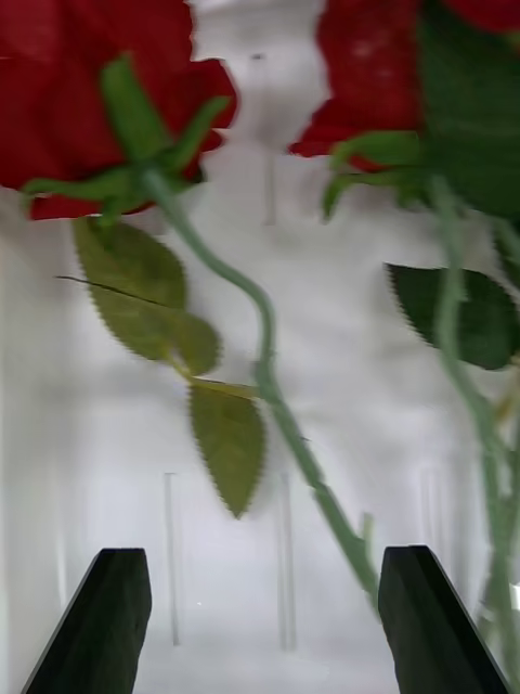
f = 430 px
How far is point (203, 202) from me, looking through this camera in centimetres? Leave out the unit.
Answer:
18.6
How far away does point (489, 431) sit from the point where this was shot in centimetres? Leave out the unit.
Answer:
15.7
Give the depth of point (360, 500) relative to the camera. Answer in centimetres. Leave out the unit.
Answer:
17.4
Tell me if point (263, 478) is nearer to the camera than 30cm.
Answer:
Yes
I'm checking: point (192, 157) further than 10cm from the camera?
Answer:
Yes
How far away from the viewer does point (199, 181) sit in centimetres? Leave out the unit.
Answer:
18.1
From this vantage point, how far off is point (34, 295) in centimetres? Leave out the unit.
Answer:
18.4
